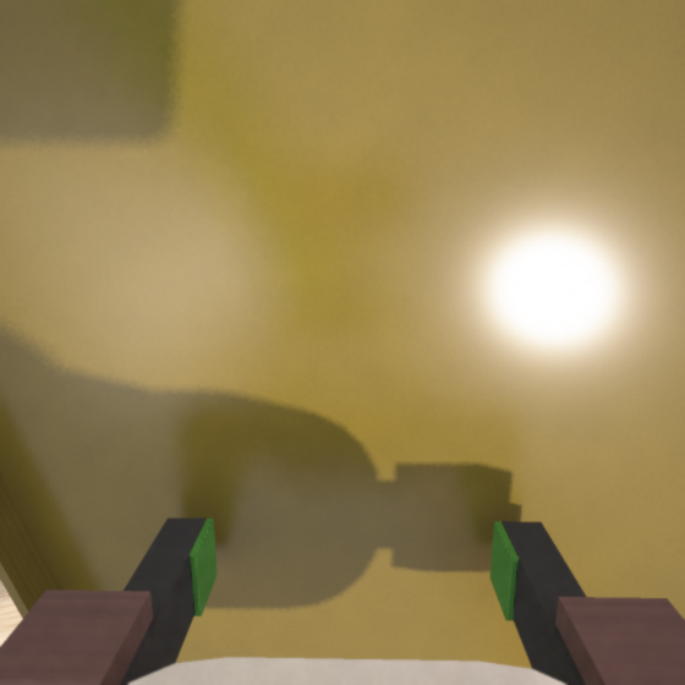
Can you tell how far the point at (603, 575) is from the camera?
Roughly 14.4 centimetres.
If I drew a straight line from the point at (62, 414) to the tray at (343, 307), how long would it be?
Roughly 7.6 centimetres.
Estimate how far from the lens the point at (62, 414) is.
Roughly 13.3 centimetres.
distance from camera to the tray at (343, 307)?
Roughly 12.6 centimetres.
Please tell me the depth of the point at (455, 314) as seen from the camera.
Roughly 12.6 centimetres.
